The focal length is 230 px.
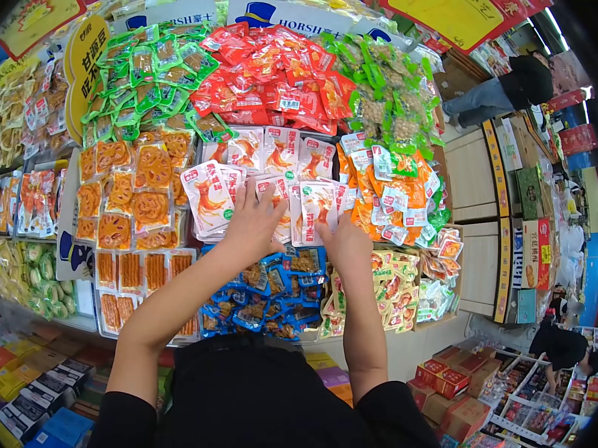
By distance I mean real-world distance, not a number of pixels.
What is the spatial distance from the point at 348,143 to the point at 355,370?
46.3 centimetres

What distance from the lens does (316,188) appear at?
46.6 cm

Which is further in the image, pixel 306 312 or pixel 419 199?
pixel 306 312

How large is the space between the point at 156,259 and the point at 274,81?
48.1cm

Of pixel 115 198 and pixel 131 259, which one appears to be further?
pixel 131 259

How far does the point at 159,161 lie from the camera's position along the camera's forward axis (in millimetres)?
369

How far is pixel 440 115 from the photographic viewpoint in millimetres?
794

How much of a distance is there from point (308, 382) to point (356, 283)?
303 millimetres

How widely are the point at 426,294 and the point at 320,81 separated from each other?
0.686 m

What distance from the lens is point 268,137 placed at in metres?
0.462

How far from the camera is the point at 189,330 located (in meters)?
0.489

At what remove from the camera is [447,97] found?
2.284m

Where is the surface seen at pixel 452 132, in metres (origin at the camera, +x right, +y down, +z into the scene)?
(1.815, -1.095, 2.123)

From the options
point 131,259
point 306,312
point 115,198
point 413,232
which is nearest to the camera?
point 115,198

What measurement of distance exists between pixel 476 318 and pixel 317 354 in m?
1.954

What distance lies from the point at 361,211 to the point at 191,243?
372mm

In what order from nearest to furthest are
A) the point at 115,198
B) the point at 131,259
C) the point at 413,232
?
1. the point at 115,198
2. the point at 131,259
3. the point at 413,232

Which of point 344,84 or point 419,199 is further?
point 419,199

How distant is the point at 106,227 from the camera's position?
0.336 metres

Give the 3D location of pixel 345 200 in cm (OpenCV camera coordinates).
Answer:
(9.9, -5.0, 48.4)

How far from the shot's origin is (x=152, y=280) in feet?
1.477

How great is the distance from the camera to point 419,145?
20.06 inches

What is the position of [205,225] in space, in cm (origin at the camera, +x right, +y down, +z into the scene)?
(-16.0, 0.2, 37.5)
